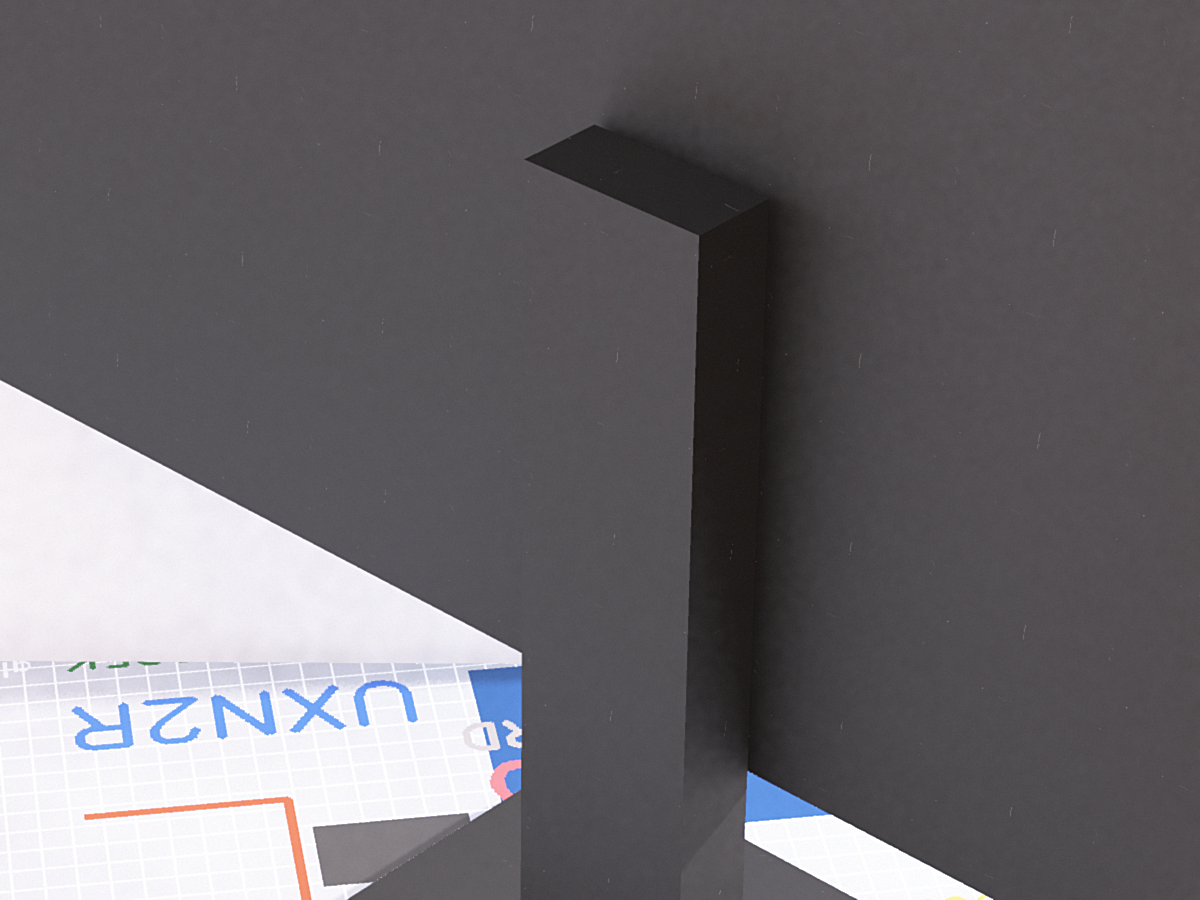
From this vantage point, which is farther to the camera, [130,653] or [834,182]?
[130,653]

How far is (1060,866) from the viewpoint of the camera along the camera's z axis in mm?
1054

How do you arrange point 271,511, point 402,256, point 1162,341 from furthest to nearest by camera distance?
point 271,511 > point 402,256 > point 1162,341

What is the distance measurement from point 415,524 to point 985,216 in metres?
0.241

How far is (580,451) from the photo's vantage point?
3.524 feet

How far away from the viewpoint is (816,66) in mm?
1006

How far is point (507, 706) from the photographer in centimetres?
134.2

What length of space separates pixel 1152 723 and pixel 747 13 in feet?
0.618

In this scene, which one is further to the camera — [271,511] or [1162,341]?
[271,511]

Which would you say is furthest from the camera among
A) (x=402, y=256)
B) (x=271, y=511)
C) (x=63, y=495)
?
(x=63, y=495)

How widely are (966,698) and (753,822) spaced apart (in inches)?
9.77

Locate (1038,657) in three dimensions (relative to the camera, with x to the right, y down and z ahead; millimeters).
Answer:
(103, 49, 1032)

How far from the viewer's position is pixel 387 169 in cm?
112.5

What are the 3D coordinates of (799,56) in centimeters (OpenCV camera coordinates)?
(4.6, -9.0, 100.9)

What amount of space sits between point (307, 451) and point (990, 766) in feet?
0.763

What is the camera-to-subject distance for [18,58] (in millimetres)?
1214

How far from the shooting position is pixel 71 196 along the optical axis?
1.222 metres

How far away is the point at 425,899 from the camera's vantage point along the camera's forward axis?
1.243 metres

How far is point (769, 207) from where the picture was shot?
103.5 cm

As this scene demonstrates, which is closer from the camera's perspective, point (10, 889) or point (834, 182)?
point (834, 182)

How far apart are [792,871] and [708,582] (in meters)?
0.207

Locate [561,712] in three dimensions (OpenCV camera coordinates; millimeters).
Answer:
(-10, 67, 1119)

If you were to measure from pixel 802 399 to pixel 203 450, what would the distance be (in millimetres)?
235
